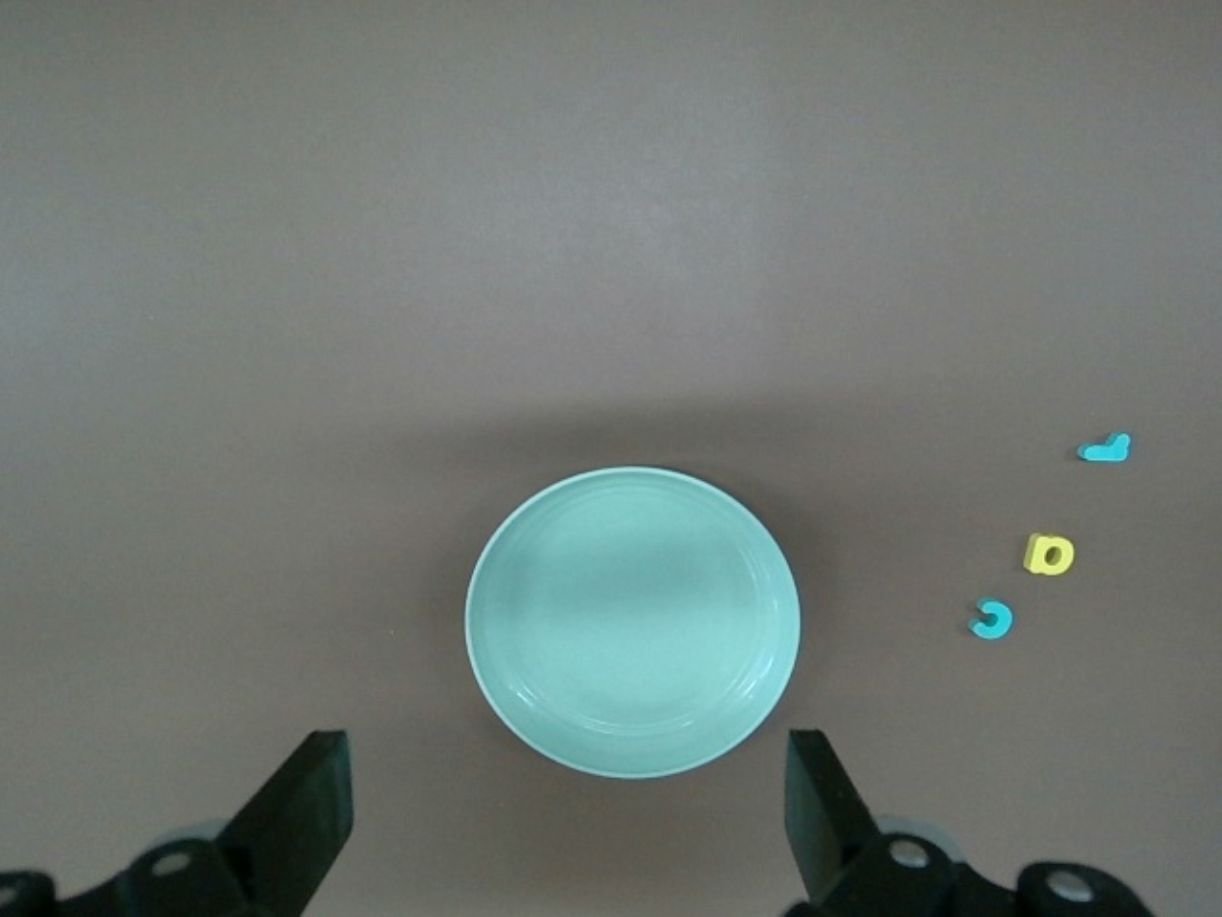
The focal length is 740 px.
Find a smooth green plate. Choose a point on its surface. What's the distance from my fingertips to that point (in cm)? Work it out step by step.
Where the fingertips would meet: pixel (570, 746), depth ~ 16.4 cm
Smooth green plate: pixel (634, 600), depth ~ 45.5 cm
Ahead = object depth - fingertip depth = 45.5 - 16.4 = 29.1 cm
Right of the fingertips ~ 2.1 cm
Down from the fingertips ~ 2.0 cm
Total distance = sqrt(ahead**2 + right**2 + down**2) = sqrt(29.1**2 + 2.1**2 + 2.0**2) = 29.2 cm
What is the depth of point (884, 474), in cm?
44.1
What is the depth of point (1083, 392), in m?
0.430
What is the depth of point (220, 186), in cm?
41.2
